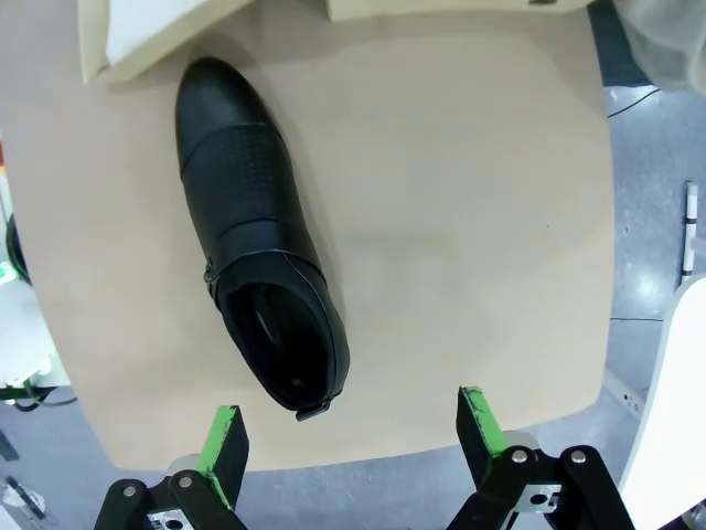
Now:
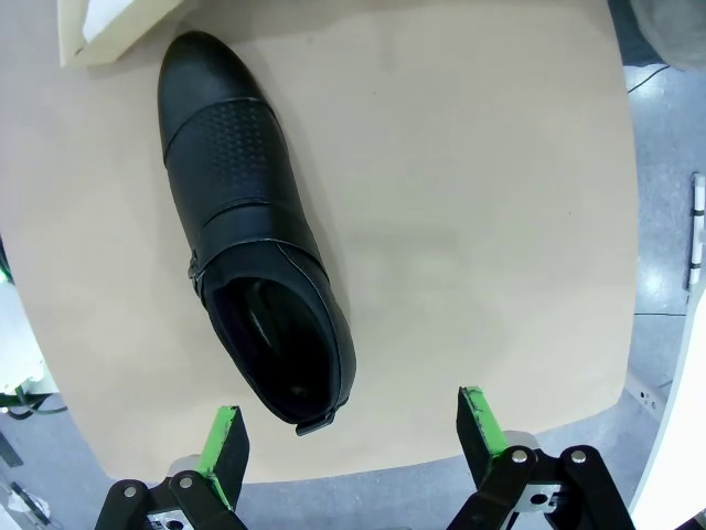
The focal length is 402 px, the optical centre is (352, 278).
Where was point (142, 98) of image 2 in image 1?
[159, 115]
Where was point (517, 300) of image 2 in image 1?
[498, 305]
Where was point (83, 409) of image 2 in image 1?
[93, 400]
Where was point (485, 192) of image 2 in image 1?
[469, 207]
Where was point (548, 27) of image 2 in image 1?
[533, 54]
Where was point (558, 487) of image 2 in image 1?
on the gripper
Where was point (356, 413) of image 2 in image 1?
[350, 405]
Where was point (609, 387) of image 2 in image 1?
[586, 387]
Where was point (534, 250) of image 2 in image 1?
[513, 259]
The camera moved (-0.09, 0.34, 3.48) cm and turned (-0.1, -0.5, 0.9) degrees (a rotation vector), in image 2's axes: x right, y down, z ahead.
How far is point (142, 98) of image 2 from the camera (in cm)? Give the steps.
Same point in image 1: (159, 115)
Lens distortion: too large to triangulate
Estimated depth ≈ 25.8 cm
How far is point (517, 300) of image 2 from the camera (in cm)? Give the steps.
Same point in image 1: (498, 305)
Lens distortion: too large to triangulate
Estimated depth ≈ 31.3 cm
